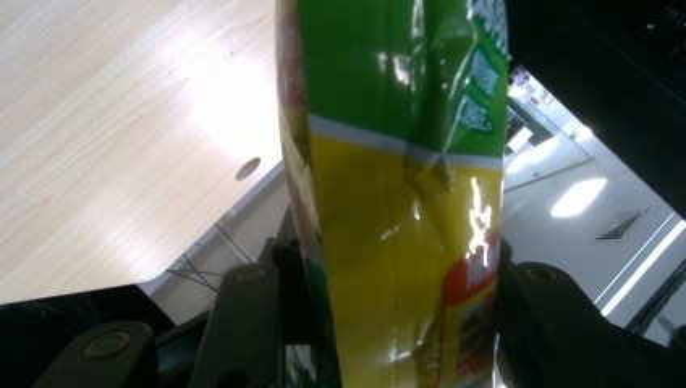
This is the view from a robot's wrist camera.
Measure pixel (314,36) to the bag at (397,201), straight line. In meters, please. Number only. 0.029
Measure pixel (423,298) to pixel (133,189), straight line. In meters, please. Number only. 0.416
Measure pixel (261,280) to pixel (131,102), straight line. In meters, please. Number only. 0.284
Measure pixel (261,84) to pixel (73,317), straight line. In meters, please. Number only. 1.273
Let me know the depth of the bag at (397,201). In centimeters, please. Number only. 6.0
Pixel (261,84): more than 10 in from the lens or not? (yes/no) Yes.
